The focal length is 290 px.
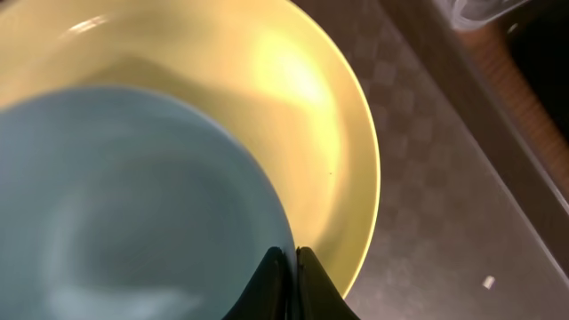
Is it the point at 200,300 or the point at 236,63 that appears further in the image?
the point at 236,63

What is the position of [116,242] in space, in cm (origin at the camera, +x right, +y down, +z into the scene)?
(-7.2, 3.5, 12.1)

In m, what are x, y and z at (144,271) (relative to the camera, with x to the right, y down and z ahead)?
(-0.059, 0.046, 0.119)

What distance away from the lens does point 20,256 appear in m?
0.111

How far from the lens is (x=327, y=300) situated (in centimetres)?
6.1

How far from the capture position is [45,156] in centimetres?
11.7

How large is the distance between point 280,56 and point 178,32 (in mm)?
52

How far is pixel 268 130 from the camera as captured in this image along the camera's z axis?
0.478ft

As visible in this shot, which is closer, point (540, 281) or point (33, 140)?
point (33, 140)

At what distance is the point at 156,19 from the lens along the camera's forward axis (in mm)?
140

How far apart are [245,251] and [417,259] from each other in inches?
3.50

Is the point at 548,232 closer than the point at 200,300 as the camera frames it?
No

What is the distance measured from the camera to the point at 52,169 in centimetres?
11.8

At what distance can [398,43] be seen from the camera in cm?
15.7

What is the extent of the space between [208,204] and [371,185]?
7.6cm

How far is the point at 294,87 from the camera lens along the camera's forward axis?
144 mm

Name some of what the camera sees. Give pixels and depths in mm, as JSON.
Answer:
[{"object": "blue bowl", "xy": [133, 204], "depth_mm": 122}, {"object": "yellow plate", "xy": [310, 89], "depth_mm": 143}]

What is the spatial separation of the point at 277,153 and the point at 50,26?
0.389 feet
